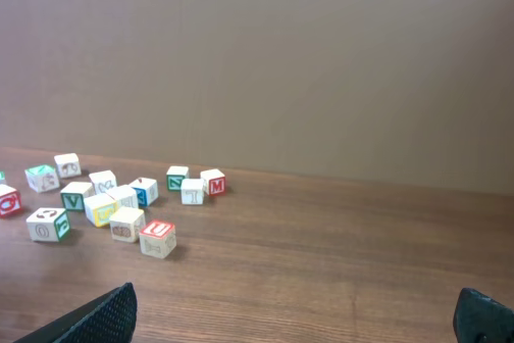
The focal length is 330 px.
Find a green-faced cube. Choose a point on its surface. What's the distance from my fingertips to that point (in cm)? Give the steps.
Where the fingertips would meet: pixel (294, 304), depth ≈ 9.5 cm
Green-faced cube: pixel (78, 190), depth ≈ 45.3 cm
Ahead = object depth - fingertip depth = 45.3 - 9.5 = 35.8 cm
Right of the fingertips ≈ -30.0 cm
Down from the fingertips ≈ -2.5 cm
Distance = √(ahead² + right² + down²) = √(35.8² + (-30.0)² + (-2.5)²) = 46.8 cm
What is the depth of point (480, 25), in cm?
51.5
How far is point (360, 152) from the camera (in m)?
0.62
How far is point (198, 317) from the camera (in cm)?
31.5
